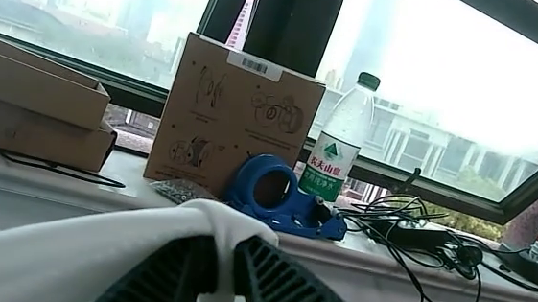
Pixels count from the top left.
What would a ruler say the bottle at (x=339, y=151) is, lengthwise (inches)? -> Around 6.9 inches, longest side.
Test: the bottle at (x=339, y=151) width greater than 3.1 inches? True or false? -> False
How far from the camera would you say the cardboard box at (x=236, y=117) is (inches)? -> The depth is 20.2 inches.
